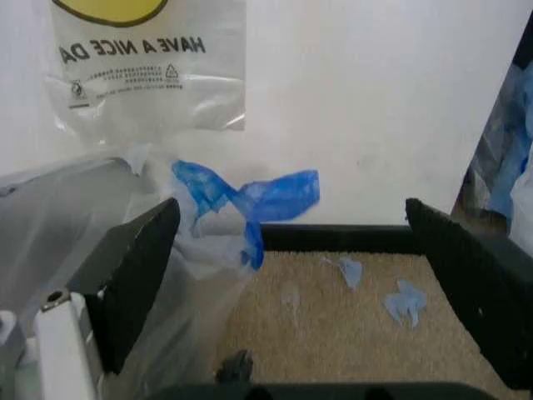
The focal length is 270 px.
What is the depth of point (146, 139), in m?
0.439
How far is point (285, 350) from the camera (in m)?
0.423
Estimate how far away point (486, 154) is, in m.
0.578
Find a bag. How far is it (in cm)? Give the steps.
Pixel: (141, 71)
Opposite edges: (47, 72), (244, 72)
Span in the image = 244 − 47 = 197 px
Actual span ≈ 27.2 cm
Distance from the camera = focal length × actual span ÷ span in the image = 270 × 27.2 ÷ 197 = 37.3 cm
